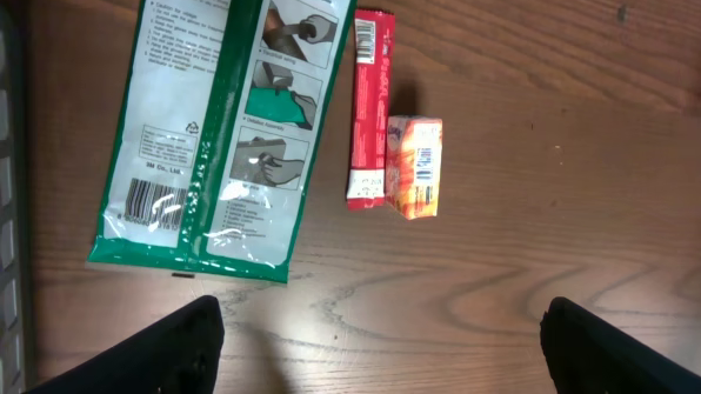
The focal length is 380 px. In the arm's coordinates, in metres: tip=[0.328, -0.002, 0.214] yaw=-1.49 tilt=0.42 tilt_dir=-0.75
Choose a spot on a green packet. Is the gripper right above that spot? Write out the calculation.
Green packet: pixel (239, 42)
Going straight down, the gripper lands at: (291, 180)
Offset right in the image ≈ -0.032 m
Offset up in the image ≈ 0.097 m
Image right, in the arm's axes = (cos(yaw), sin(yaw)) = (cos(-1.49), sin(-1.49)) = (0.081, -0.997)
Image up, in the arm's axes = (-sin(yaw), cos(yaw)) = (0.997, 0.081)
Move = offset right * image right + offset up * image up = -0.032 * (0.081, -0.997) + 0.097 * (0.997, 0.081) = (0.094, 0.040) m
Target = tip + move = (0.328, -0.002) + (0.094, 0.040) = (0.422, 0.038) m
Distance to move = sqrt(0.094^2 + 0.040^2) = 0.102 m
Lined up (within 0.02 m)? 0.102 >= 0.02, so no
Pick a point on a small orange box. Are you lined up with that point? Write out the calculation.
Small orange box: pixel (414, 131)
Going straight down, the gripper lands at: (291, 180)
Offset right in the image ≈ 0.083 m
Offset up in the image ≈ 0.038 m
Image right, in the arm's axes = (cos(yaw), sin(yaw)) = (cos(-1.49), sin(-1.49)) = (0.081, -0.997)
Image up, in the arm's axes = (-sin(yaw), cos(yaw)) = (0.997, 0.081)
Move = offset right * image right + offset up * image up = 0.083 * (0.081, -0.997) + 0.038 * (0.997, 0.081) = (0.045, -0.080) m
Target = tip + move = (0.328, -0.002) + (0.045, -0.080) = (0.373, -0.082) m
Distance to move = sqrt(0.045^2 + (-0.080)^2) = 0.092 m
Lined up (within 0.02 m)? 0.092 >= 0.02, so no
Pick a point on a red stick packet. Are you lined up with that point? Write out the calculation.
Red stick packet: pixel (374, 22)
Going straight down, the gripper lands at: (291, 180)
Offset right in the image ≈ 0.066 m
Offset up in the image ≈ 0.119 m
Image right, in the arm's axes = (cos(yaw), sin(yaw)) = (cos(-1.49), sin(-1.49)) = (0.081, -0.997)
Image up, in the arm's axes = (-sin(yaw), cos(yaw)) = (0.997, 0.081)
Move = offset right * image right + offset up * image up = 0.066 * (0.081, -0.997) + 0.119 * (0.997, 0.081) = (0.124, -0.056) m
Target = tip + move = (0.328, -0.002) + (0.124, -0.056) = (0.452, -0.058) m
Distance to move = sqrt(0.124^2 + (-0.056)^2) = 0.136 m
Lined up (within 0.02 m)? 0.136 >= 0.02, so no
